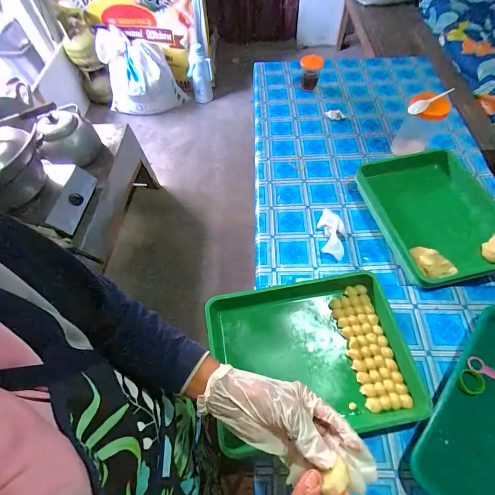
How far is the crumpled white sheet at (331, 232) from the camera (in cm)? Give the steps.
Edge pixels: (327, 208), (338, 260)
True span parallel to the image plane: about 13.4 cm
Span in pixels = sqrt((338 - 327)^2 + (260 - 208)^2) = 53 px
Focal length: about 290 px
Distance from the camera = focal length * true span / span in pixels = 290 * 13.4 / 53 = 73.3 cm
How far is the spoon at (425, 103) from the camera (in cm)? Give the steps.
Edge pixels: (407, 112), (454, 89)
True span parallel to the image plane: about 13.9 cm
Span in pixels = sqrt((454 - 407)^2 + (112 - 89)^2) = 52 px
Distance from the camera = focal length * true span / span in pixels = 290 * 13.9 / 52 = 77.5 cm
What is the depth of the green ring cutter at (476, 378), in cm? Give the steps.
Edge pixels: (457, 383), (485, 383)
True span parallel to the image plane: about 5.2 cm
Span in pixels = 485 - 457 = 28 px
Distance from the camera = focal length * true span / span in pixels = 290 * 5.2 / 28 = 53.9 cm
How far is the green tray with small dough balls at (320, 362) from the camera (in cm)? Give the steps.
Edge pixels: (209, 350), (410, 351)
True span parallel to the image plane: about 38.7 cm
Span in pixels = sqrt((410 - 209)^2 + (351 - 350)^2) = 201 px
Distance from the camera = focal length * true span / span in pixels = 290 * 38.7 / 201 = 55.8 cm
